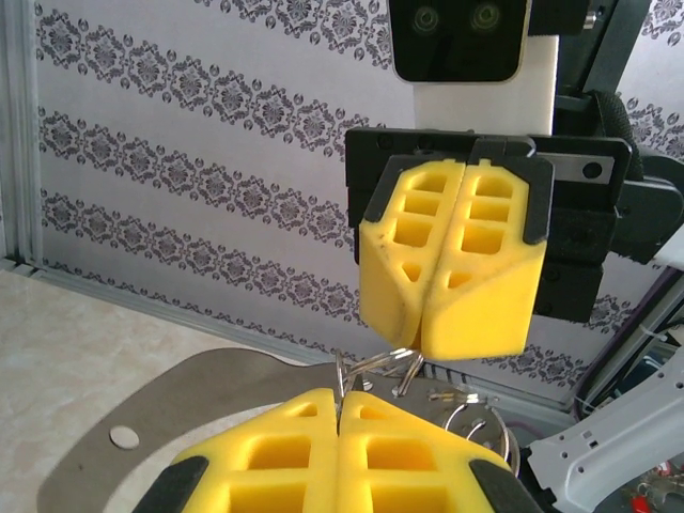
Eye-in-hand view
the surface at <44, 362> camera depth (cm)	52.8
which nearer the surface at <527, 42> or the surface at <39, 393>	surface at <527, 42>
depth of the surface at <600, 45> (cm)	19.2
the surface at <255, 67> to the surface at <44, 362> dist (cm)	46.9
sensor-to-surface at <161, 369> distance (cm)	57.7
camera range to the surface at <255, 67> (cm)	55.8
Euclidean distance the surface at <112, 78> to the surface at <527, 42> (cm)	61.0
